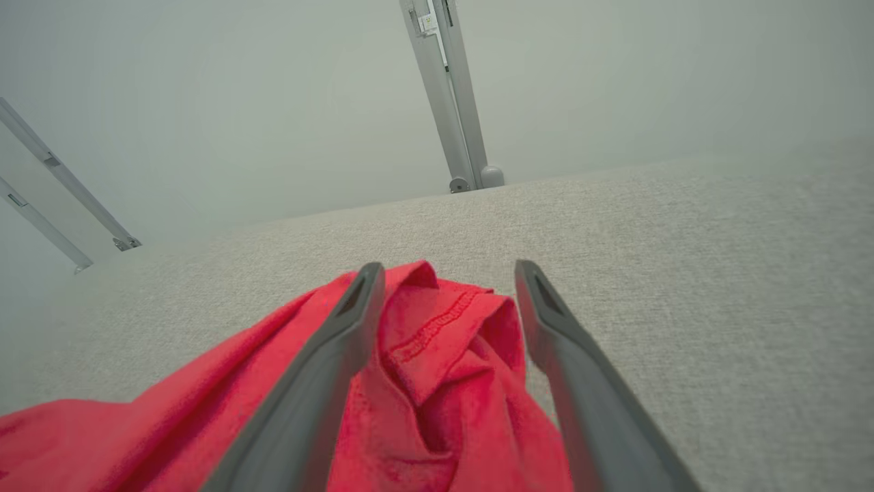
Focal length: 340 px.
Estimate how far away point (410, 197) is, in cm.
66.3
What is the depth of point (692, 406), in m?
0.12
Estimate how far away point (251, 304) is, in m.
0.25
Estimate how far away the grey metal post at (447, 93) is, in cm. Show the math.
Physical size ≈ 7.2 cm
Edge pixels: (428, 99), (472, 87)
Apparent size = √((472 - 428)² + (99 - 87)²) = 46 px
Depth = focal length · physical size / apparent size = 340 · 7.2 / 46 = 53.2 cm
